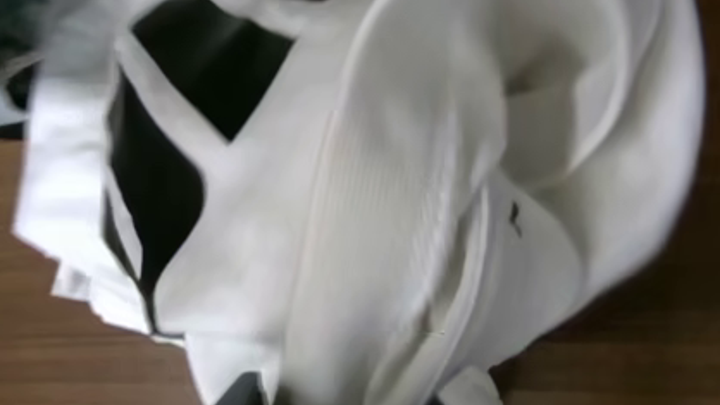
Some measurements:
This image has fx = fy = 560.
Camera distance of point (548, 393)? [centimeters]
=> About 22 centimeters
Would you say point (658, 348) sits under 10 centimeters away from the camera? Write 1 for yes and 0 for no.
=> 0
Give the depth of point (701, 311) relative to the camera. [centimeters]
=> About 19 centimeters
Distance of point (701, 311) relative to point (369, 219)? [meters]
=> About 0.16 meters
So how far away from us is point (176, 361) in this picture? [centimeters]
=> About 27 centimeters
